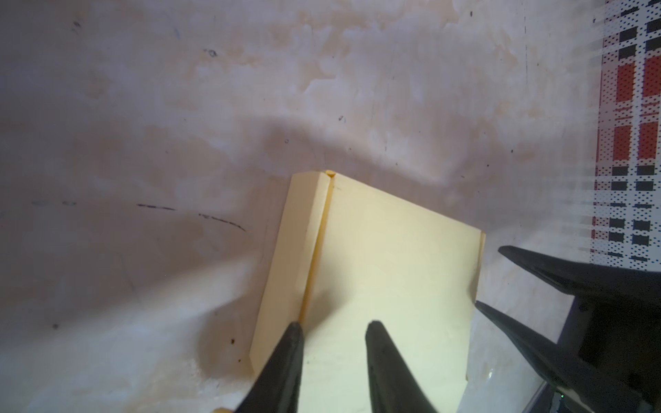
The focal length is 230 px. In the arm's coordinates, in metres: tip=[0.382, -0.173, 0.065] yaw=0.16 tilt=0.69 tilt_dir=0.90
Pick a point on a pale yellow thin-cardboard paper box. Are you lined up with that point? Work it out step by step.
Pale yellow thin-cardboard paper box: pixel (373, 257)
Spot straight below the gripper: (319, 325)
Error right in the picture ≈ 0.030 m
Error up in the picture ≈ 0.024 m
Picture right, in the arm's axes = (cos(yaw), sin(yaw)) = (cos(0.16), sin(0.16)) = (0.987, 0.159)
Picture up, in the arm's axes = (-sin(yaw), cos(yaw)) = (-0.159, 0.987)
Move = error right × picture right + error up × picture up = 0.030 × (0.987, 0.159) + 0.024 × (-0.159, 0.987) = (0.026, 0.028) m
Target = tip + move = (0.382, -0.173) + (0.026, 0.028) = (0.408, -0.145) m
Length of the move = √(0.026² + 0.028²) = 0.038 m
Lined up (within 0.02 m)? 0.038 ≥ 0.02, so no
